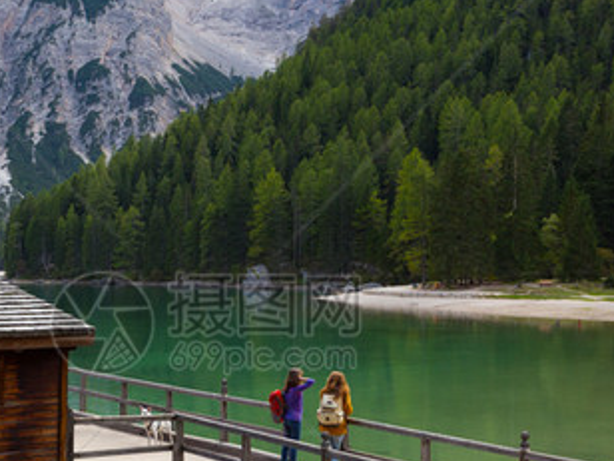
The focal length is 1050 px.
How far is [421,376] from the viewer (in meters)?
58.5

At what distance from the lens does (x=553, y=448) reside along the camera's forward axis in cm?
3925

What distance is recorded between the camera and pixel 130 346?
74429 millimetres

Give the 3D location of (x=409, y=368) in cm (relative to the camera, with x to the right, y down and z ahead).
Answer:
(591, 811, 6190)

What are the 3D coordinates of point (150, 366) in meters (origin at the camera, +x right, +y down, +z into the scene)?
(-9.49, 8.21, 62.55)

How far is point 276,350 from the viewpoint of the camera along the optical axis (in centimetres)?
7596

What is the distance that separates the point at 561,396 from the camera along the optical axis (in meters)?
52.0

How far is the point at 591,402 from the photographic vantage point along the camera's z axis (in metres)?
50.5

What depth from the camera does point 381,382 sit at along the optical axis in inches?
2185

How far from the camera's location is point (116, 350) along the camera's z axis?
2911 inches

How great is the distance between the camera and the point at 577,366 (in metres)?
63.5

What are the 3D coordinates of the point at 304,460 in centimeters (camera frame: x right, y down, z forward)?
(-8, 484, 2193)
